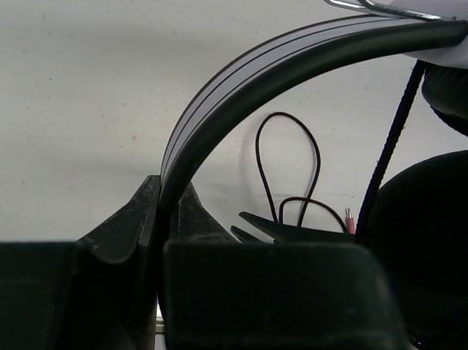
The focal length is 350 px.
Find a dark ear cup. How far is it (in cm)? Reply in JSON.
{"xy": [417, 235], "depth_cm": 16.2}
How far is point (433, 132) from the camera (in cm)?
51.6
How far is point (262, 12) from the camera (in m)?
0.49
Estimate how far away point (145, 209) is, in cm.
10.4
